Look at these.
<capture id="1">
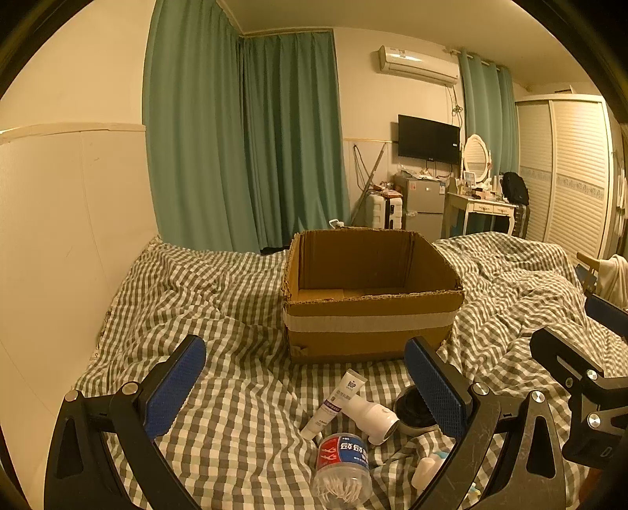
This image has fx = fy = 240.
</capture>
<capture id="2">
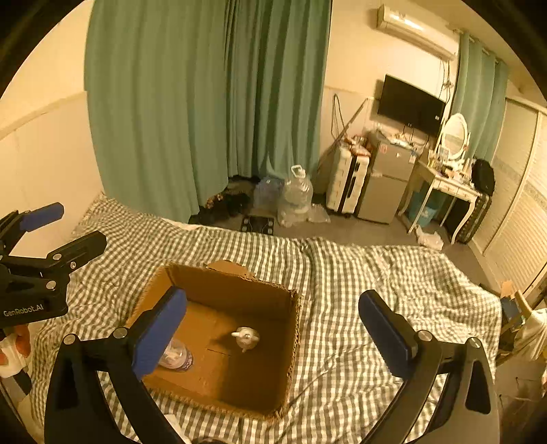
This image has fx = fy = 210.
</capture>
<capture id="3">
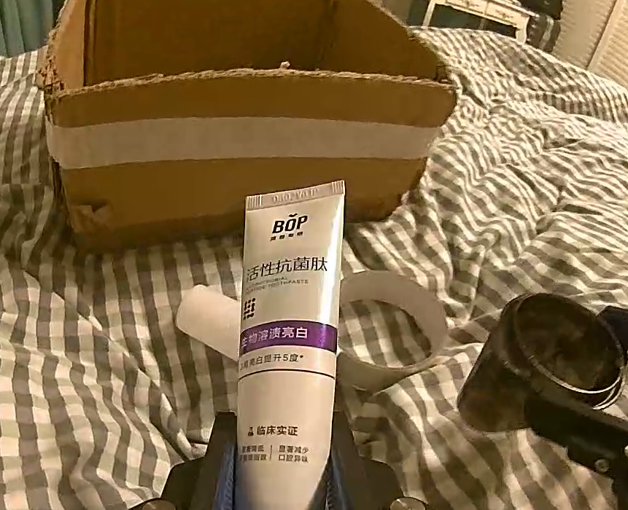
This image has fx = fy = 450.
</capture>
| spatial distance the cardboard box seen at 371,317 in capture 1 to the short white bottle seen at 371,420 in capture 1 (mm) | 136 |
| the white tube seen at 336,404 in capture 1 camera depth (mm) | 271 |
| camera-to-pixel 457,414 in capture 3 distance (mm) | 231 |
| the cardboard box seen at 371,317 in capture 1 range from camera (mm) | 311 |
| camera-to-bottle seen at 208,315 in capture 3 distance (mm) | 253 |
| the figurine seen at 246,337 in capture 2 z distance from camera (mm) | 355 |
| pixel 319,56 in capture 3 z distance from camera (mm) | 471 |
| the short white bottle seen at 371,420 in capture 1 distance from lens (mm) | 245 |
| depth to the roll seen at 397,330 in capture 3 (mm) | 307 |
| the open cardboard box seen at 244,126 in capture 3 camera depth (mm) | 254 |
